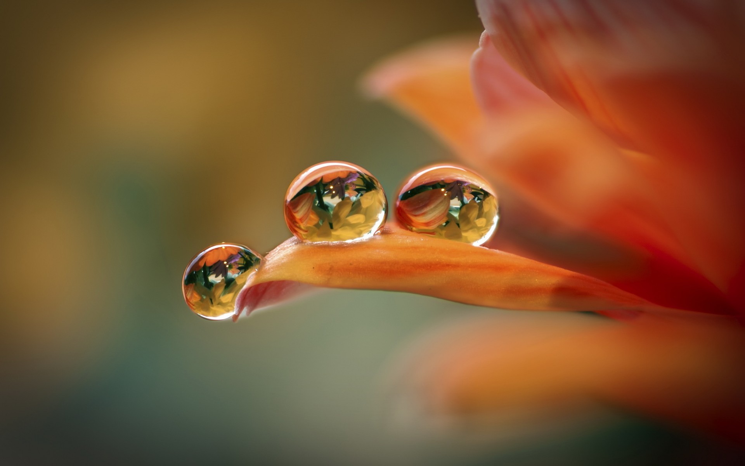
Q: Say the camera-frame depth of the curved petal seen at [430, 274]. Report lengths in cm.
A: 3.9 cm.
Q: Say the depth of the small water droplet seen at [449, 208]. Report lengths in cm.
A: 4.3 cm.
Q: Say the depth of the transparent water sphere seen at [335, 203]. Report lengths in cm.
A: 4.1 cm.
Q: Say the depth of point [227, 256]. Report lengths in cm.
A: 4.2 cm.
